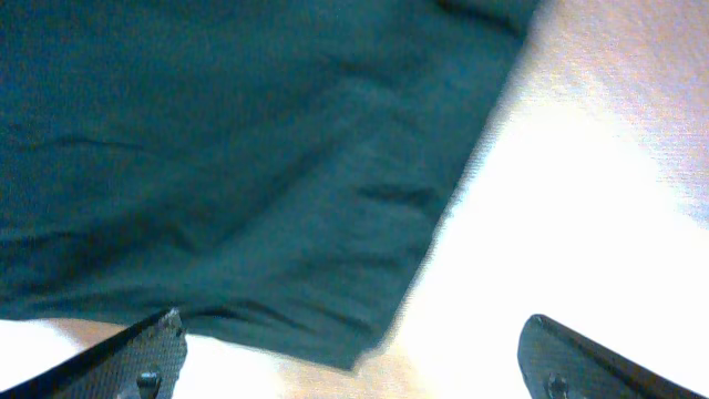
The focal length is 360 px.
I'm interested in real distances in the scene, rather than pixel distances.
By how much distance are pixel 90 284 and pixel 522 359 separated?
0.335 m

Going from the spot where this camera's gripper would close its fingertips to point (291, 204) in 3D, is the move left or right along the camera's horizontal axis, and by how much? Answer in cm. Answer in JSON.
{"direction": "left", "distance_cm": 4.2}

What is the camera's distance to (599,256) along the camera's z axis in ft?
0.829

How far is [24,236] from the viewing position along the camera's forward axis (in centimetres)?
28.8

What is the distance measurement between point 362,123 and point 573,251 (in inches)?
6.85

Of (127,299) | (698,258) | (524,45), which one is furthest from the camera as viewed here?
(127,299)

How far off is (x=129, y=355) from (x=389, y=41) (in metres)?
0.198

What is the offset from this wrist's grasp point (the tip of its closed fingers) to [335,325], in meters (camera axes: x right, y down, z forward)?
(-0.013, 0.069, 0.199)

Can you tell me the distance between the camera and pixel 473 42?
208 millimetres

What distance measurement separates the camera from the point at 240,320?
301 mm

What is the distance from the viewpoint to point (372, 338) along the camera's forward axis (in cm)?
29.6

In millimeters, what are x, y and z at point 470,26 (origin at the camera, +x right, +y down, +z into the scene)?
(69, -99, 206)

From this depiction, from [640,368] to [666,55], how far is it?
0.221 meters

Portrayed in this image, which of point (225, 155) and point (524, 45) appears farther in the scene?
point (225, 155)

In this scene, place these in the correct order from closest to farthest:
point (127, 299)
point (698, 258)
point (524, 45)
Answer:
point (524, 45), point (698, 258), point (127, 299)

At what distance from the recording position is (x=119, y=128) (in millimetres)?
248

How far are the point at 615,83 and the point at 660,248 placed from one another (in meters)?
0.123

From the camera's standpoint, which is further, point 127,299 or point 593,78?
point 127,299

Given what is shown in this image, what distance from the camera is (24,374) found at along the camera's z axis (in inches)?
13.71

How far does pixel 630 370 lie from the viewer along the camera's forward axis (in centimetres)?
6.3

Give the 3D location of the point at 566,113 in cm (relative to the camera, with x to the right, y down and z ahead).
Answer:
(13.3, -5.2, 22.0)

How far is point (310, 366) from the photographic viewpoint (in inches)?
12.36

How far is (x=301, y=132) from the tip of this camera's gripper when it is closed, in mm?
164

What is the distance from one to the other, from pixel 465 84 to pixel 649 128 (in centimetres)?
11.7

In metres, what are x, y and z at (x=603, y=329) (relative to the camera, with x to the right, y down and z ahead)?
(0.195, 0.102, 0.275)

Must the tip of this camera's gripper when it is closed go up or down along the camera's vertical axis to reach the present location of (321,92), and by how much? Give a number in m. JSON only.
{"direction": "up", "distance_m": 0.101}
